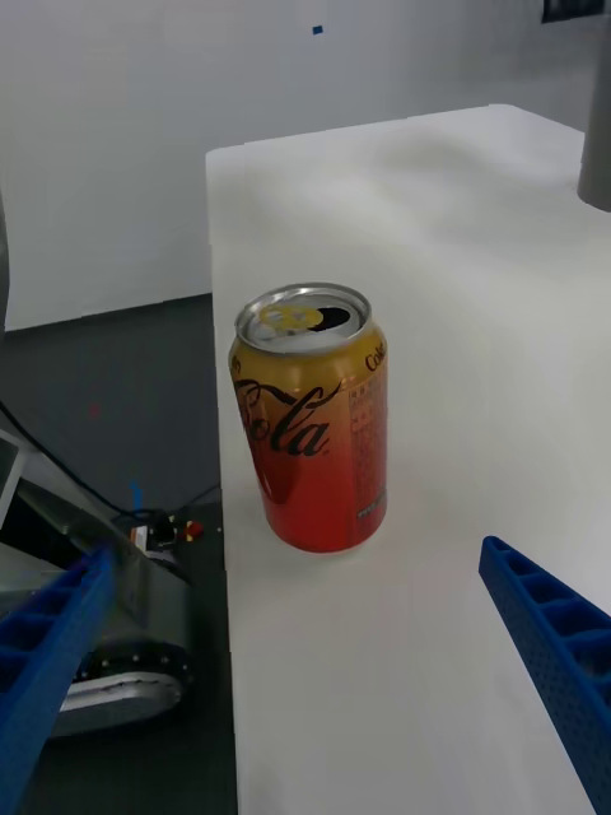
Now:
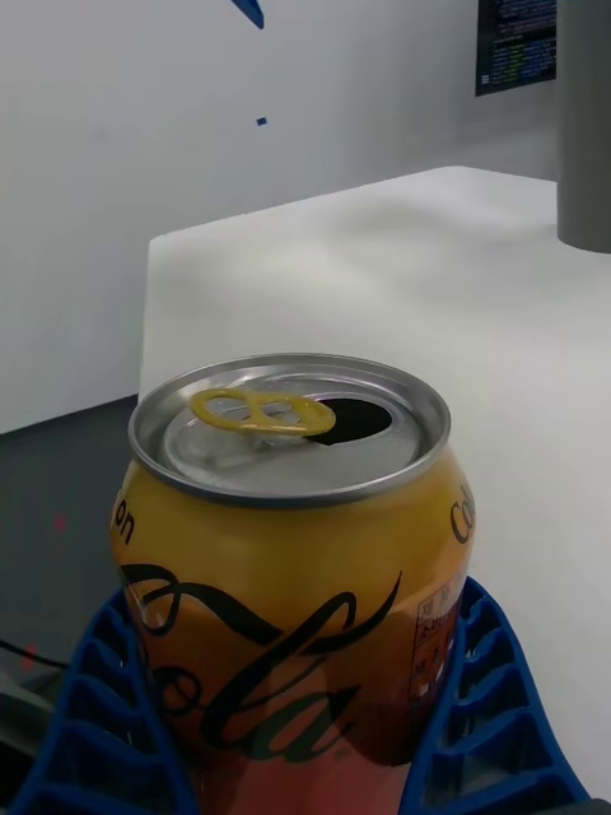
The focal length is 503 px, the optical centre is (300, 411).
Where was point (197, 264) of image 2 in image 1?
[252, 182]
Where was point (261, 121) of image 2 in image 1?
[317, 30]
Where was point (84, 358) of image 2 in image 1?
[121, 262]
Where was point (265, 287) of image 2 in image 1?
[314, 210]
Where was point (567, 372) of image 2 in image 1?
[547, 303]
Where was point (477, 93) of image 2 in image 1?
[544, 20]
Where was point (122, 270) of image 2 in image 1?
[164, 178]
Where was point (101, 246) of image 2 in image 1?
[145, 151]
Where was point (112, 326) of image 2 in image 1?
[150, 233]
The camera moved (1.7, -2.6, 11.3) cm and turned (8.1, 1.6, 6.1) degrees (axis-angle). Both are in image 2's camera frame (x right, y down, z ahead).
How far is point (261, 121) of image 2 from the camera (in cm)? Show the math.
Same point in image 1: (317, 30)
Lens distortion: too large to triangulate
Depth ≈ 158.8 cm
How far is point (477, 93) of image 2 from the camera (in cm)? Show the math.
Same point in image 1: (544, 20)
Lens distortion: too large to triangulate
Depth ≈ 145.3 cm
